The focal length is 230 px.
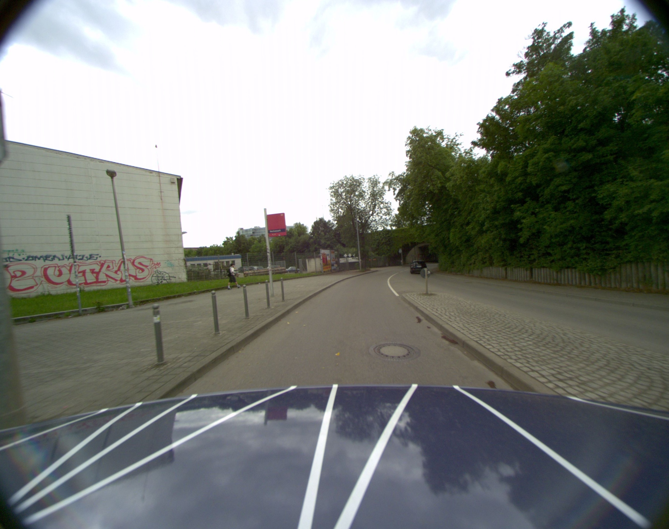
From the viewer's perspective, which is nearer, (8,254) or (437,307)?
(437,307)

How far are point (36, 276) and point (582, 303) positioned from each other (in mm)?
27979

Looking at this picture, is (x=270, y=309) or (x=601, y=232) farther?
(x=601, y=232)

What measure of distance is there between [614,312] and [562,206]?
5.85 m

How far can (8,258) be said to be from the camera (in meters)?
14.0

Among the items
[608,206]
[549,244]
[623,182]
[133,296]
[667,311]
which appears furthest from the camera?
[133,296]

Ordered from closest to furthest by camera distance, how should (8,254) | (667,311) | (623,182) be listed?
(667,311) < (623,182) < (8,254)

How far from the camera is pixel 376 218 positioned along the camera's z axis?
34016mm

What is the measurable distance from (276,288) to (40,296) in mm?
14563

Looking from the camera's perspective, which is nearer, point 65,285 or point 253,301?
point 253,301

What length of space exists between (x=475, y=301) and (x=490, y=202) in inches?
303

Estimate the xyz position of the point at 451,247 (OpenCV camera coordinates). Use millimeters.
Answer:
(11722, -2028, 23904)

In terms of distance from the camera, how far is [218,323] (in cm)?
673

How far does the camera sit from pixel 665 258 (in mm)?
7765

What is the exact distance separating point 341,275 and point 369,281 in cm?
718

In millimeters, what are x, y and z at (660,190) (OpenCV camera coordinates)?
(9165, -2158, 6639)

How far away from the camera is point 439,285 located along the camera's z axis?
14698 millimetres

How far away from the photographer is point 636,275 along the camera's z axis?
865 cm

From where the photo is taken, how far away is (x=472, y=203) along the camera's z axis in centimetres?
1768

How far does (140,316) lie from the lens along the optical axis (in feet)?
30.4

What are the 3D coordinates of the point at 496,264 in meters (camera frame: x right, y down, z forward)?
(11.00, -0.18, 16.12)

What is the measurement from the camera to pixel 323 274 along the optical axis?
26857mm

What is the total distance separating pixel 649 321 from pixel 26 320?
20.3 m
